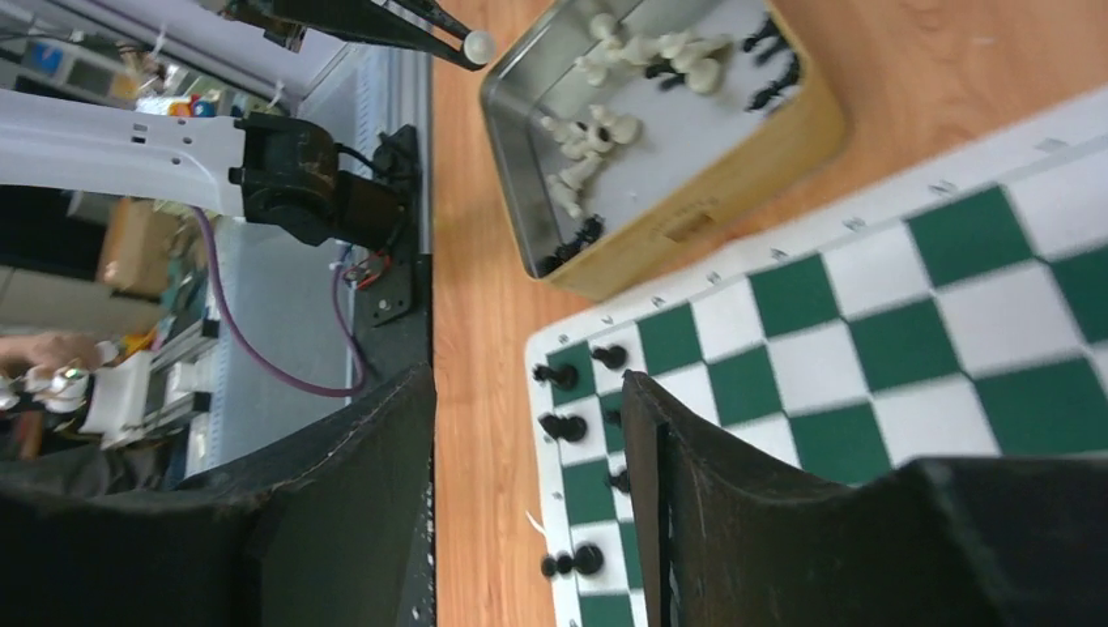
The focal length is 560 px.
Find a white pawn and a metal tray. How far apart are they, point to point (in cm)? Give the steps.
White pawn: pixel (625, 124), depth ~ 35.9 cm
Metal tray: pixel (694, 124), depth ~ 33.5 cm
Gap in the image plane ~ 3.9 cm
Depth gap = 35.9 - 33.5 = 2.4 cm
Distance = sqrt(gap in the image plane**2 + depth gap**2) = sqrt(3.9**2 + 2.4**2) = 4.6 cm
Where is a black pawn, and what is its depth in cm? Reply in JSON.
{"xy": [609, 355], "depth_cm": 33.6}
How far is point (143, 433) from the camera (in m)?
0.92
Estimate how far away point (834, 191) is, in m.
0.28
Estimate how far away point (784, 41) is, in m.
0.31
